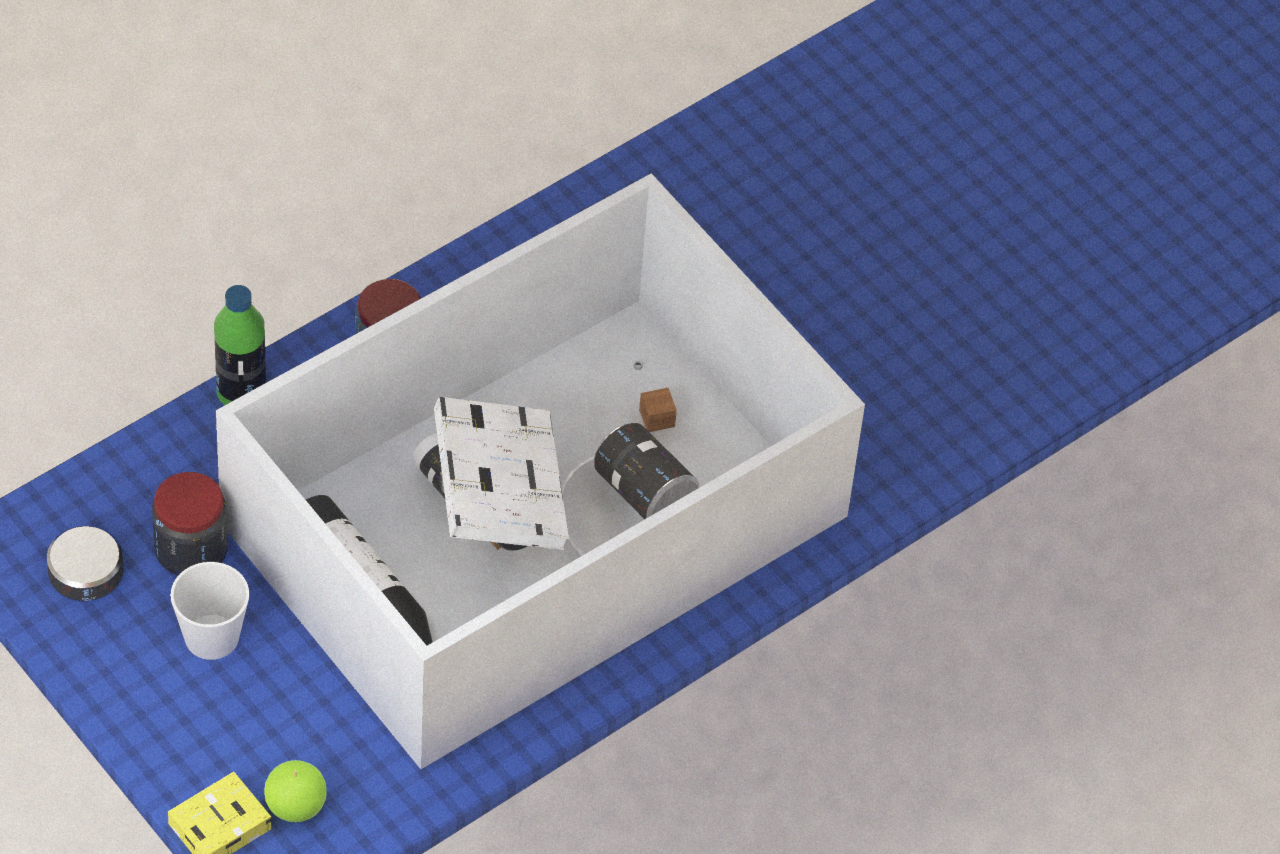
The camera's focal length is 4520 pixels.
| the book at pixel (500, 473) distance to camera | 5.00 m |
| the cup at pixel (210, 608) / the box at pixel (220, 818) distance | 0.28 m |
| range to the box at pixel (220, 818) | 4.90 m |
| range the book at pixel (500, 473) to the point at (973, 559) | 1.11 m |
| the cup at pixel (210, 608) camera range | 5.08 m |
| estimated depth of the can at pixel (642, 469) | 5.09 m |
